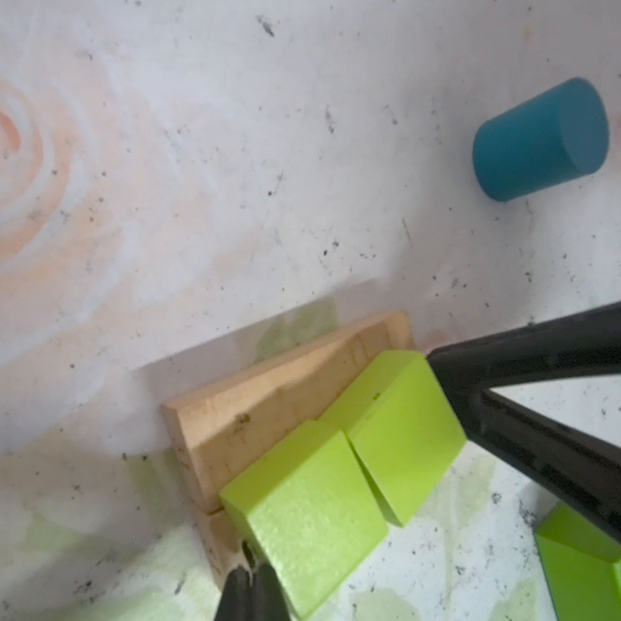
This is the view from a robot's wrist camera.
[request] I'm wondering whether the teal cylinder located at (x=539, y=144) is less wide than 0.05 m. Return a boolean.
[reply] True
